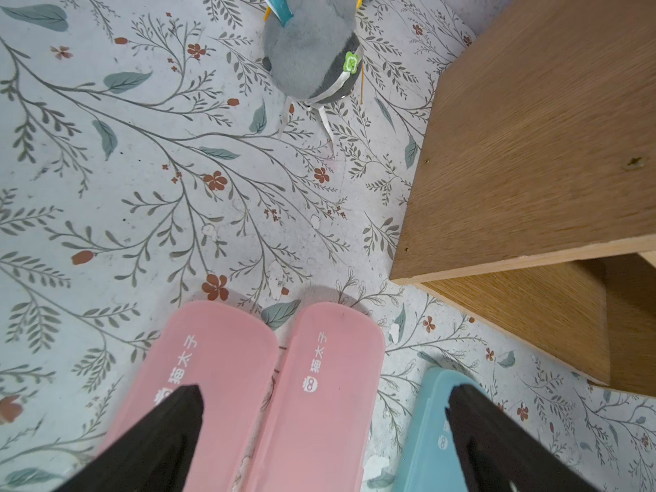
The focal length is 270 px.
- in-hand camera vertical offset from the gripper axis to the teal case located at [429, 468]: 16.6 centimeters down
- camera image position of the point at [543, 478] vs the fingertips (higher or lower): Lower
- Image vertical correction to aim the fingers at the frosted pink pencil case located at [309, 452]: Down
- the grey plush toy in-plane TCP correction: 1.5 centimeters left, 11.0 centimeters up
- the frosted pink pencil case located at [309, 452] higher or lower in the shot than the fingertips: Lower
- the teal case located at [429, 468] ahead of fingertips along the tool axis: 5.9 centimeters
